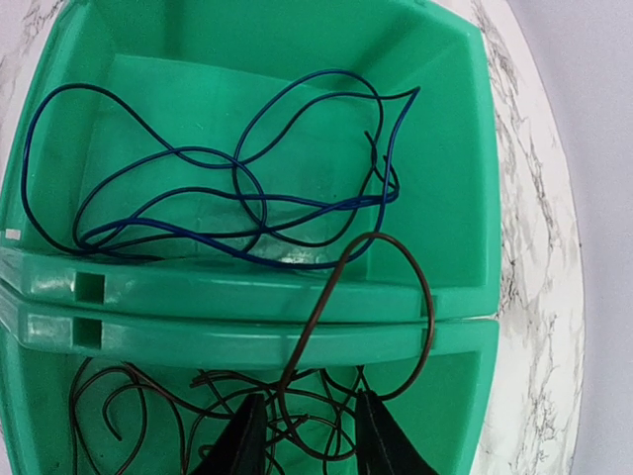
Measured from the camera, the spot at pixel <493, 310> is 4 inches away.
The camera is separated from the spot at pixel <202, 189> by 6 inches.
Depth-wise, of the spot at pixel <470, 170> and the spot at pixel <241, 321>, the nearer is the spot at pixel <241, 321>.
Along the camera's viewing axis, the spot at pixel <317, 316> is 3 inches out.
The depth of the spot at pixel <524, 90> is 10 inches.
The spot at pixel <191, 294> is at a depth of 3 inches.
